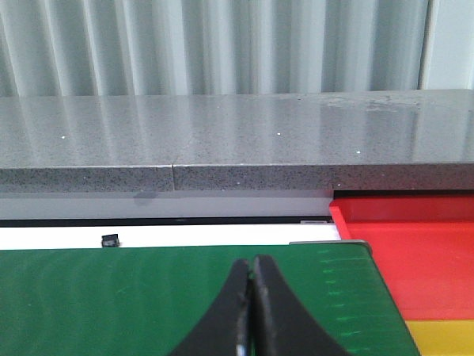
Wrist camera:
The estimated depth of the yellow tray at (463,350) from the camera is 32.8 centimetres.
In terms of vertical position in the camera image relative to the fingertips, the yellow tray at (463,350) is further down.
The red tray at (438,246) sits 44.2 centimetres from the gripper's fingertips.
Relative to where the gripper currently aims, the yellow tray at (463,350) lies 17.3 centimetres to the right and 17.7 centimetres down.
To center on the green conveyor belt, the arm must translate left.
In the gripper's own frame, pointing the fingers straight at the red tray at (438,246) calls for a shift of 22.9 centimetres to the right and 17.7 centimetres down.
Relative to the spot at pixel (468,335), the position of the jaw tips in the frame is higher.
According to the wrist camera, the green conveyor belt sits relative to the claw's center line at 12.7 centimetres down.
